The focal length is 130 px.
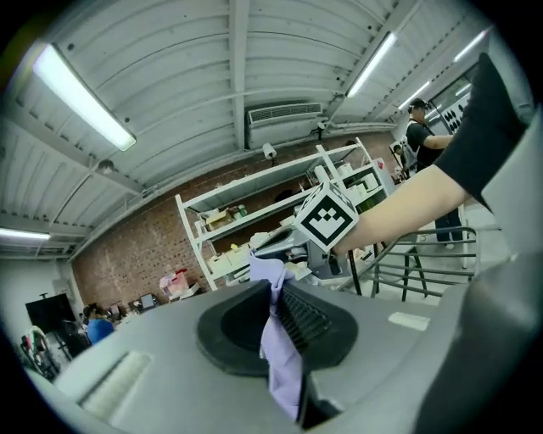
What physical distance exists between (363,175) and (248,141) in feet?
7.081

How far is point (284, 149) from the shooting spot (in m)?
2.263

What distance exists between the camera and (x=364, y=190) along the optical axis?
174.4 cm

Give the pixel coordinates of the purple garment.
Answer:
[284, 357]

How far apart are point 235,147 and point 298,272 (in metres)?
2.319

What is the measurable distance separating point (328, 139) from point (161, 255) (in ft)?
13.133

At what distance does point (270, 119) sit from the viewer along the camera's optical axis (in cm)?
152.0

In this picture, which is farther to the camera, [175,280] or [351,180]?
[351,180]

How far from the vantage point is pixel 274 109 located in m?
1.450

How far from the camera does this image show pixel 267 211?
139.8 centimetres

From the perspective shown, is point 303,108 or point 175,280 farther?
point 303,108

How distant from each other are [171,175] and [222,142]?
3.458 feet

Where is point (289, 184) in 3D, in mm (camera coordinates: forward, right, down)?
(2159, 326, -577)

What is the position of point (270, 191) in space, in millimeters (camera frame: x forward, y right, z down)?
(2081, -11, -424)

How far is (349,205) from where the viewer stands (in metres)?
0.157

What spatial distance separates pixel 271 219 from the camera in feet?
6.538

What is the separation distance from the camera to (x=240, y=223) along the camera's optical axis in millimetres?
1329
